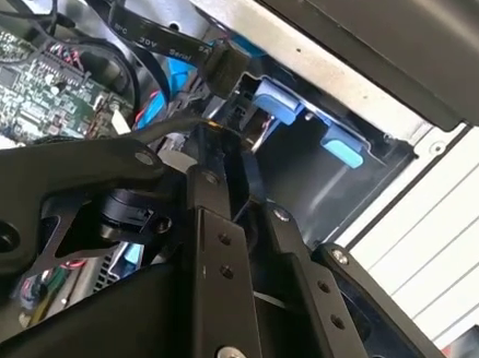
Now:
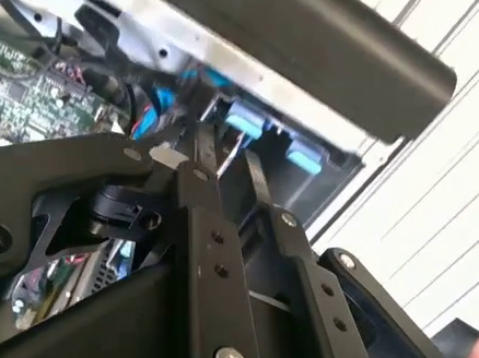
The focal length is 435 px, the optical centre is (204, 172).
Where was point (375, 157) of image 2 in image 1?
[431, 146]
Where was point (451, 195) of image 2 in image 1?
[477, 193]
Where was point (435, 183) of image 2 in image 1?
[462, 180]
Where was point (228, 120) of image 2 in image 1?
[255, 102]
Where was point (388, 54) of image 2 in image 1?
[454, 20]
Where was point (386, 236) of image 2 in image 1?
[406, 236]
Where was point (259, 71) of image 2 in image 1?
[296, 42]
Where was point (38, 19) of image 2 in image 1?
out of view
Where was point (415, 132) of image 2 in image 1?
out of view
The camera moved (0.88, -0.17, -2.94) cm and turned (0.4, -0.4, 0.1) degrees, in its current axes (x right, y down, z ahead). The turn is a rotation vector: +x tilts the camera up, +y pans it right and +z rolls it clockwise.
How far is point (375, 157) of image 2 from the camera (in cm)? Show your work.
Same point in image 1: (431, 146)
Lens distortion: small
Without the rotation = (431, 146) rotated by (-0.4, 0.4, -0.1) degrees = (435, 149)
Disparity in x = 435 − 375 = 60 px
Pixels from centre = 435 − 204 = 231 px
Depth = (focal length × move right − pixels from centre × move ahead) / disparity = (435 × 0.88 − 231 × (-2.94)) / 60 = (382.8 − (-679.14)) / 60 = 1061.94 / 60 = 17.7 cm
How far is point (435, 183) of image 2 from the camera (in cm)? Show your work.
Same point in image 1: (462, 180)
Lens distortion: small
Without the rotation = (462, 180) rotated by (-0.4, 0.4, -0.1) degrees = (466, 183)
Disparity in x = 466 − 435 = 31 px
Pixels from centre = 466 − 204 = 262 px
Depth = (focal length × move right − pixels from centre × move ahead) / disparity = (435 × 0.88 − 262 × (-2.94)) / 31 = (382.8 − (-770.28)) / 31 = 1153.08 / 31 = 37.2 cm
